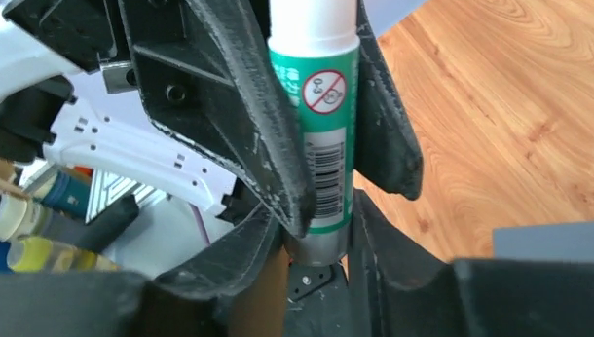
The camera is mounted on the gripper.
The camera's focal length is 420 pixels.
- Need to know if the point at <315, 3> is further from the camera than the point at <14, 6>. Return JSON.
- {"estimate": false}
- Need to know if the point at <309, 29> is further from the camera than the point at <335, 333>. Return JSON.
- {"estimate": false}
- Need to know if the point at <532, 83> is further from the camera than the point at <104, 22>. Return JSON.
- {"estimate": true}
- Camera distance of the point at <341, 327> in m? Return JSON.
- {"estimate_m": 0.495}
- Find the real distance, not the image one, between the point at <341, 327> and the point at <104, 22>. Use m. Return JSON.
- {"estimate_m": 0.410}
